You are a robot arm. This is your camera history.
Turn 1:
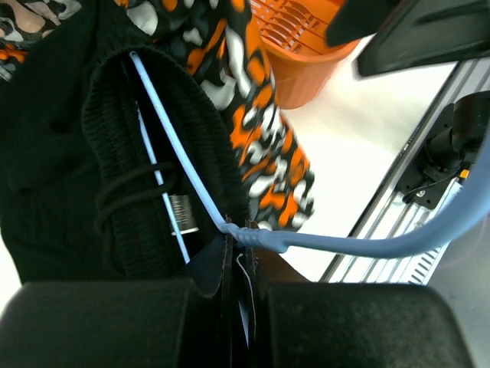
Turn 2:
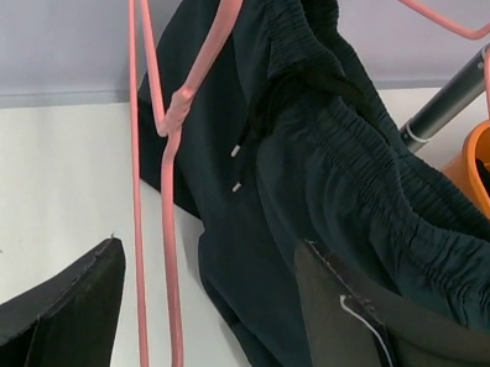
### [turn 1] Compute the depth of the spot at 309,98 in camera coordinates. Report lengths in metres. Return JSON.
{"estimate_m": 0.506}

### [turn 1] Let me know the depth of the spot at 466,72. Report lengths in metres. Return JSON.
{"estimate_m": 0.553}

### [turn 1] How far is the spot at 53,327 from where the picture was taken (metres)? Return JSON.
{"estimate_m": 0.031}

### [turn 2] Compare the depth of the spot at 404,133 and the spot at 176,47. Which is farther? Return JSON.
{"estimate": "spot at 176,47"}

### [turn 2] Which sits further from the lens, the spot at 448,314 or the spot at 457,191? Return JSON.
{"estimate": "spot at 457,191"}

